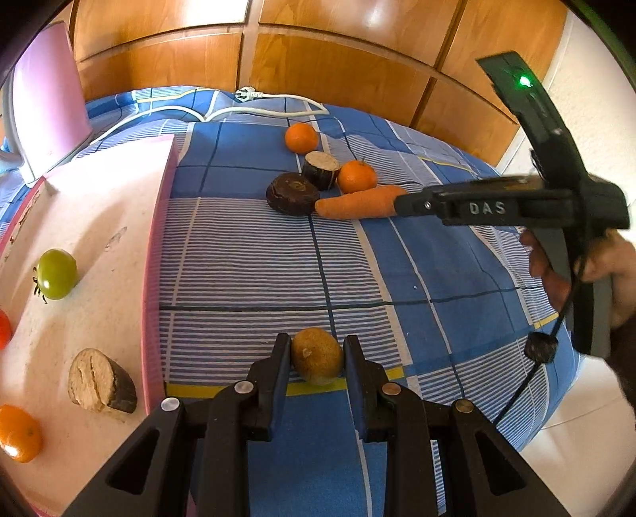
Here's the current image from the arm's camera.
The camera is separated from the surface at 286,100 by 0.326 metres.
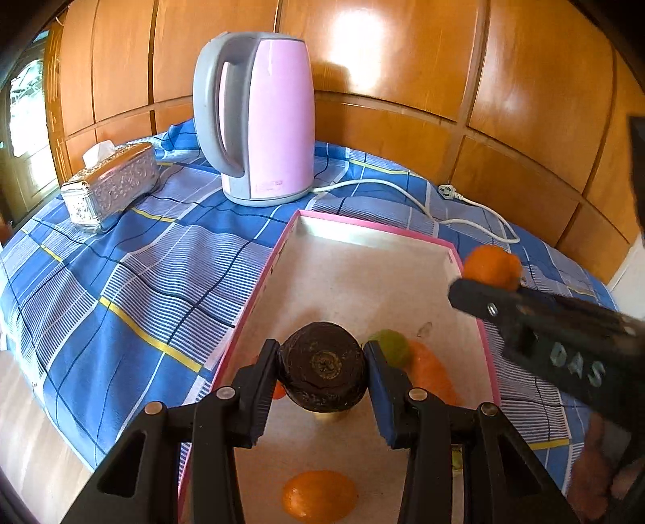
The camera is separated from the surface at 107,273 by 0.204 metres.
